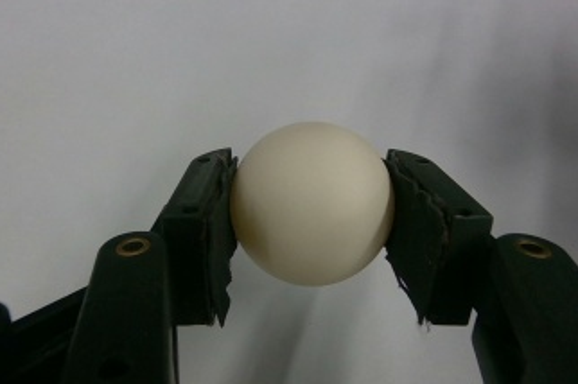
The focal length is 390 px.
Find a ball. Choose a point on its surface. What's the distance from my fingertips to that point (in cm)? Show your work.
Where the fingertips would meet: pixel (305, 194), depth ≈ 11.4 cm
Ball: pixel (311, 189), depth ≈ 7.1 cm
Ahead = object depth − fingertip depth = 7.1 − 11.4 = -4.3 cm
Right of the fingertips ≈ -0.3 cm
Down from the fingertips ≈ -0.4 cm
Distance = √(ahead² + right² + down²) = √((-4.3)² + (-0.3)² + (-0.4)²) = 4.3 cm
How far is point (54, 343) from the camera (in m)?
0.064
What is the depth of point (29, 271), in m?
0.149
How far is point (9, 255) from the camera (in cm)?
15.2
